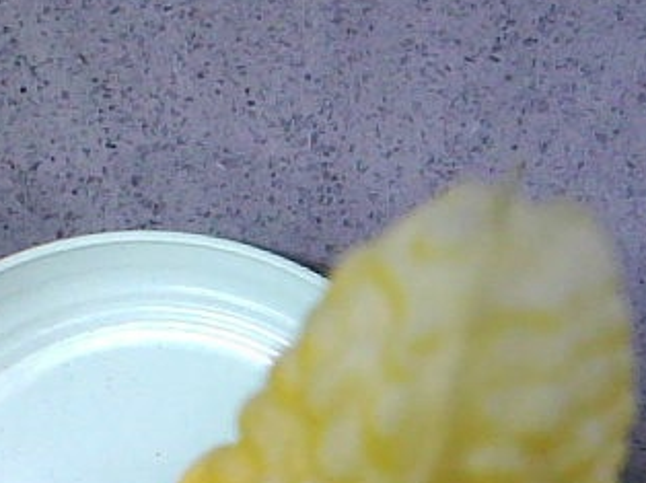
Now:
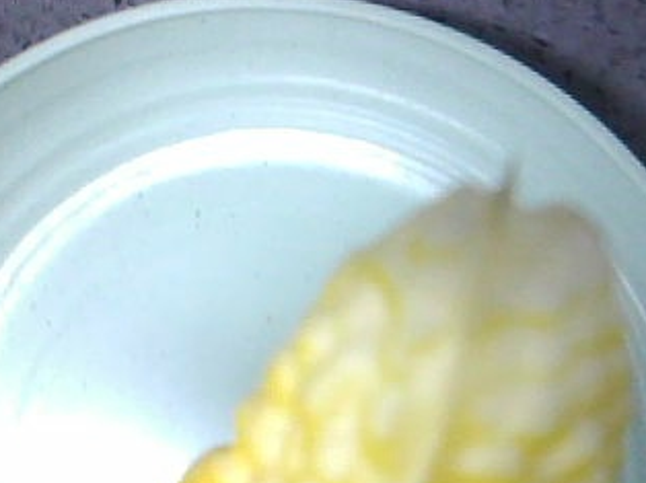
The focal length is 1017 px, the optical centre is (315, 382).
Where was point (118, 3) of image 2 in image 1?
[60, 236]
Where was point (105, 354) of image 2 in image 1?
[31, 480]
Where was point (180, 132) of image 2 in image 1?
[100, 322]
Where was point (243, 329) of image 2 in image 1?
[137, 463]
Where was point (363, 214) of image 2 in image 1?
[227, 383]
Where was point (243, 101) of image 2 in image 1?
[146, 303]
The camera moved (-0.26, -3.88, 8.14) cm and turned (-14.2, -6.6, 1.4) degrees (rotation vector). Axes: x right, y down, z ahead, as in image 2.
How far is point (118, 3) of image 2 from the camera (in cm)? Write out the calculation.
Same point in image 1: (60, 236)
Lens distortion: small
With the camera's turn undone = (60, 236) rotated by (14.2, 6.6, -1.4) degrees = (162, -25)
Shift in x = 162 - 118 = 44 px
Pixels from centre = 162 - 315 = -153 px
Depth = (focal length · move right - pixels from centre · move ahead) / shift = (1017 · (-0.26) - (-153) · 8.14) / 44 = (-264.42 - (-1245.42)) / 44 = 981 / 44 = 22.3 cm
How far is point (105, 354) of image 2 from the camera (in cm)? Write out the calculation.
Same point in image 1: (31, 480)
Lens distortion: small
With the camera's turn undone = (31, 480) rotated by (14.2, 6.6, -1.4) degrees = (152, 232)
Shift in y = 232 - 354 = -122 px
Pixels from centre = 232 - 382 = -150 px
Depth = (focal length · move down - pixels from centre · move ahead) / shift = (1017 · (-3.88) - (-150) · 8.14) / (-122) = (-3945.96 - (-1221)) / (-122) = -2724.96 / (-122) = 22.3 cm
